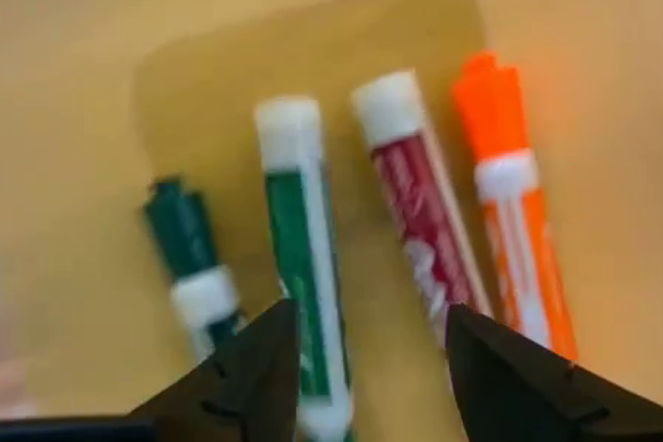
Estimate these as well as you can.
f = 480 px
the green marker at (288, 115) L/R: Left.
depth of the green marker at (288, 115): 5 inches.
